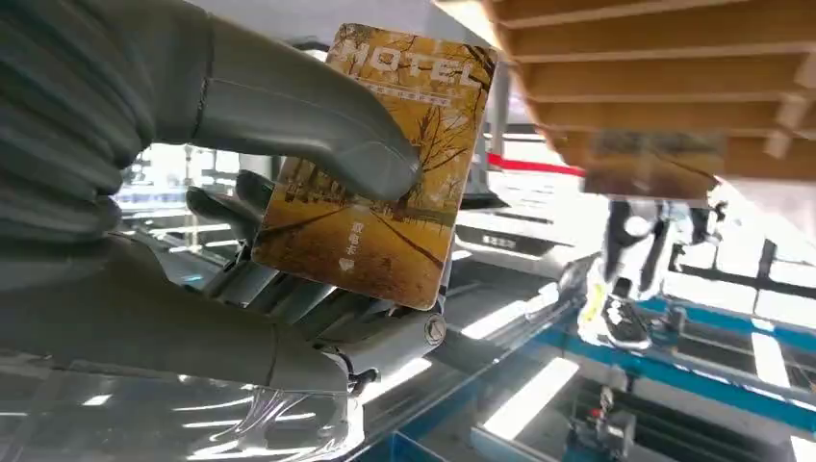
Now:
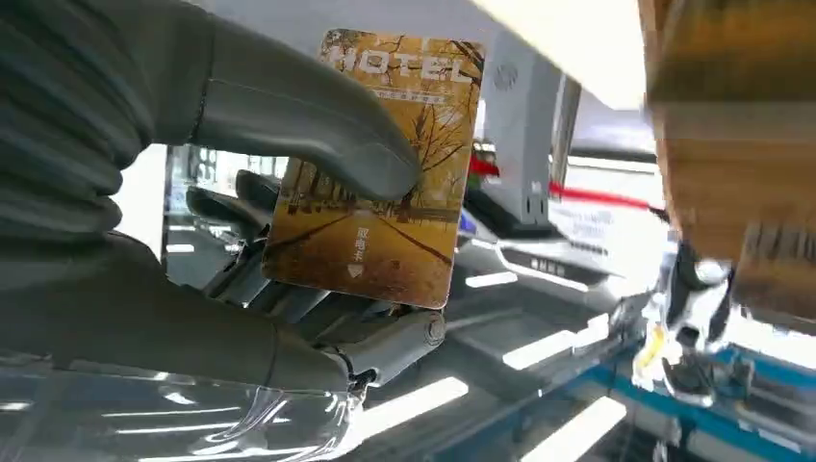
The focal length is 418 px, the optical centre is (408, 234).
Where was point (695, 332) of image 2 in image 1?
[627, 283]
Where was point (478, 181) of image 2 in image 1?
hidden
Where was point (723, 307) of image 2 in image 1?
[651, 258]
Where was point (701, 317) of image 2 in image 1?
[633, 268]
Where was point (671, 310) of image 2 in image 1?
[607, 265]
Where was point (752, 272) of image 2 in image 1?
[593, 165]
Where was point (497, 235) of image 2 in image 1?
hidden
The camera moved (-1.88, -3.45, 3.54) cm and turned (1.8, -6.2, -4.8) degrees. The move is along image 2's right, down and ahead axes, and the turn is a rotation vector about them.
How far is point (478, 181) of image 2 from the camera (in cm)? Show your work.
Match in image 1: hidden, so can't triangulate
Depth ≈ 154.1 cm
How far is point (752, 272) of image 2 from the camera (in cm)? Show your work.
Match in image 1: (593, 165)
Lens distortion: small
With the camera's turn undone = (593, 165) rotated by (-1.8, 6.2, 4.8) degrees = (654, 193)
Parallax in x = 654 − 752 = -98 px
Pixels from centre = 654 − 408 = 246 px
Depth = (focal length × move right − pixels from centre × move ahead) ÷ parallax = (418 × (-1.88) − 246 × 3.54) ÷ (-98) = (-785.84 − 870.84) ÷ (-98) = -1656.68 ÷ (-98) = 16.9 cm
